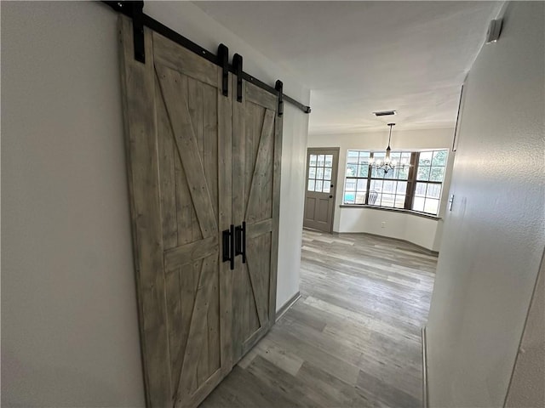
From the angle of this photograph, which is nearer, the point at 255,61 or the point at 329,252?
the point at 255,61

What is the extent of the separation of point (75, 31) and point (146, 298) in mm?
1229

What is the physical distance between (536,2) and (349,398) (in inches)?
94.2

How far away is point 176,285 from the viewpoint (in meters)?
1.31

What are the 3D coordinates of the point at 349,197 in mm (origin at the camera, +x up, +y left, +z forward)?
(173, -2093, 5875)

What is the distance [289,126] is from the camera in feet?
7.27

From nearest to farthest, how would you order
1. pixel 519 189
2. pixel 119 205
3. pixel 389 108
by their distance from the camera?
pixel 519 189, pixel 119 205, pixel 389 108

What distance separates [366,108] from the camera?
326 centimetres

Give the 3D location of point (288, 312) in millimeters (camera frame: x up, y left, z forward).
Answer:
(-1321, -192, 2631)

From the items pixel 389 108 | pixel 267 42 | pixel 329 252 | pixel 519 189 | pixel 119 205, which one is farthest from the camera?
pixel 329 252

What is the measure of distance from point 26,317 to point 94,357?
38cm

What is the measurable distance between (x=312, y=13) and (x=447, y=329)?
83.1 inches

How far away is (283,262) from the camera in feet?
8.26

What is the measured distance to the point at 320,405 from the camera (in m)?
1.59

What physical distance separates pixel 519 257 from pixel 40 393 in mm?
1786

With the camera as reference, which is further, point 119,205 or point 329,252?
point 329,252

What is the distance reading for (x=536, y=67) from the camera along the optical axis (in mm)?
675

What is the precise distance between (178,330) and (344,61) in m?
2.38

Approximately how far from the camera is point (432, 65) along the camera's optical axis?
184 cm

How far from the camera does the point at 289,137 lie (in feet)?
7.42

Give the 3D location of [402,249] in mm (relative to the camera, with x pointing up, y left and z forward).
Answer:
(-1016, -2896, 4824)

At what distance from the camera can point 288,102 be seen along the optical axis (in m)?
2.14

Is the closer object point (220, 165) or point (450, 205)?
point (220, 165)
